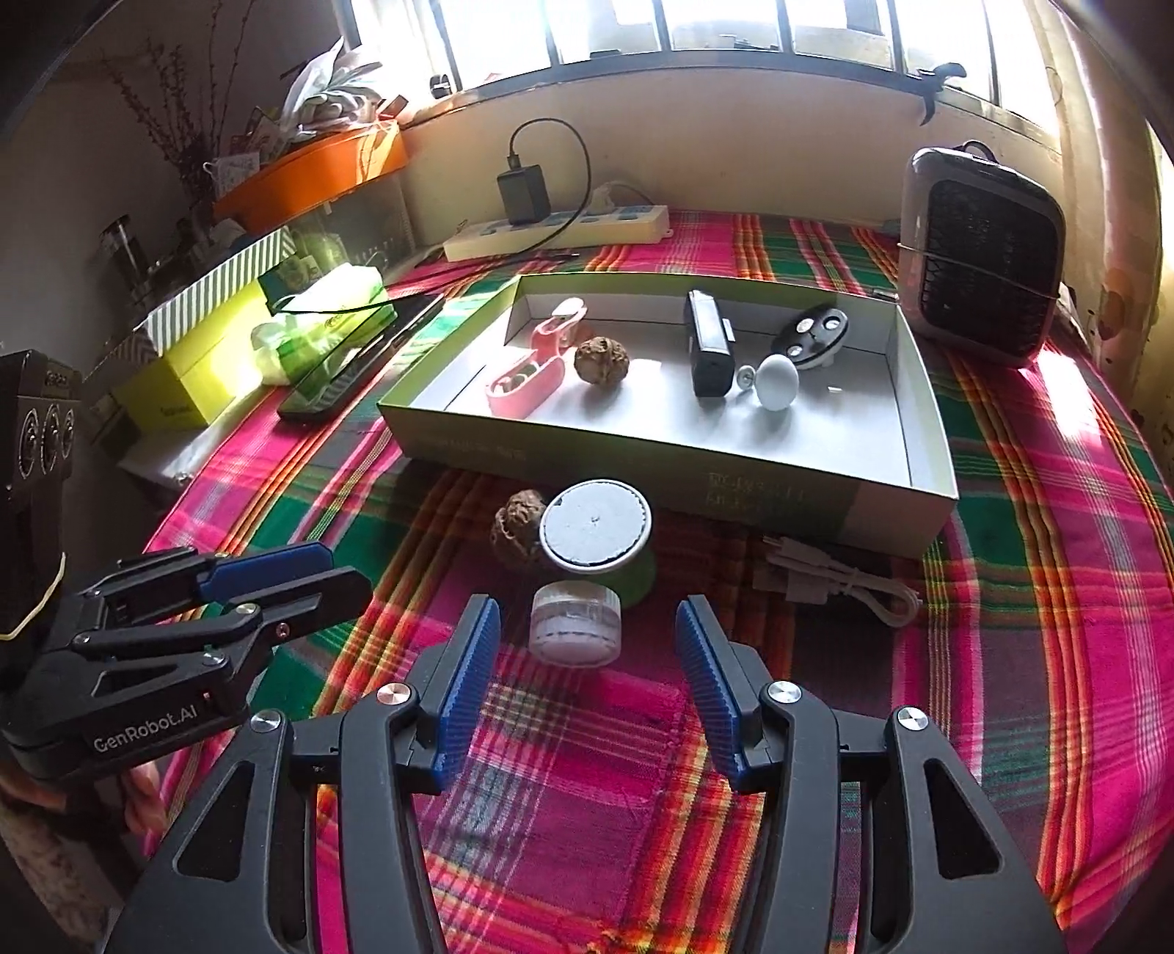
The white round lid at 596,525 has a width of 1.3 in.
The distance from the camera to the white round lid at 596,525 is 5.3 in.
